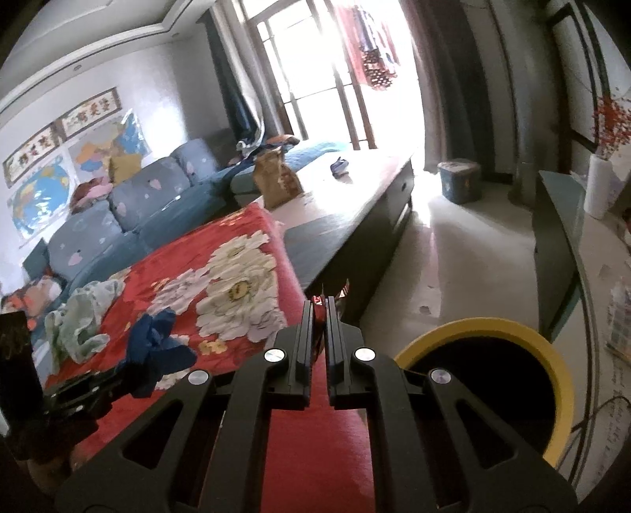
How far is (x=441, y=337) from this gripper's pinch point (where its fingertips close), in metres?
0.234

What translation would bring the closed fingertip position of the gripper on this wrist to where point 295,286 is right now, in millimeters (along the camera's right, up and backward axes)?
(-34, -21, -270)

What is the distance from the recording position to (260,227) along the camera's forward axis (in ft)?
1.847

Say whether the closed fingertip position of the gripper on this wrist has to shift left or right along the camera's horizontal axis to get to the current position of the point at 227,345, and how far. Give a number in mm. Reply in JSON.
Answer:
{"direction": "left", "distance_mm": 119}

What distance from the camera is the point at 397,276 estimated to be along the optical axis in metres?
1.111

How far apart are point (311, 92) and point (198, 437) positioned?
110.36 inches

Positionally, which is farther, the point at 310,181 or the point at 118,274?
the point at 310,181

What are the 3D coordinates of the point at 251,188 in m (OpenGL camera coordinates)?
(-0.532, 0.519, -1.921)

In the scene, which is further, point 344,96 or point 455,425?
point 344,96

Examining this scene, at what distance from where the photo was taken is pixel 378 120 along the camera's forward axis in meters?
2.278

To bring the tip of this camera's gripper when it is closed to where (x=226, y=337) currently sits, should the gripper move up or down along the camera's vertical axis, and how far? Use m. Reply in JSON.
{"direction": "down", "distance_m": 0.082}

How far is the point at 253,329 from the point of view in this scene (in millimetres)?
304

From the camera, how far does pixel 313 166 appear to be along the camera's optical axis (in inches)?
60.10

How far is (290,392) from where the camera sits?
65 mm

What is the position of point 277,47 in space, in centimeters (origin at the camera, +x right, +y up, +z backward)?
(-43.1, 227.7, -197.8)

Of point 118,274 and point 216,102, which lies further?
point 216,102

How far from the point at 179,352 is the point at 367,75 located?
3010 mm

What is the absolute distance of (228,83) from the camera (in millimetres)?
2152

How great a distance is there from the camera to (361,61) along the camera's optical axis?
6.777 ft

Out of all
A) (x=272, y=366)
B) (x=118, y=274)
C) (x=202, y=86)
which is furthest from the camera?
(x=202, y=86)

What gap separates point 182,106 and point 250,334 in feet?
11.351

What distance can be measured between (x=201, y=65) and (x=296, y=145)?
2176mm

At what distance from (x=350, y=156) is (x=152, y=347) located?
1568 millimetres

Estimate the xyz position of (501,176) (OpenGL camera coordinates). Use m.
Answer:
(1.439, 0.576, -1.406)

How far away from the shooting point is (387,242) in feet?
3.597

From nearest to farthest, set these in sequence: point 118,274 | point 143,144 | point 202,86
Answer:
point 118,274 < point 143,144 < point 202,86

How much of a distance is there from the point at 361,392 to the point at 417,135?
8.704 feet
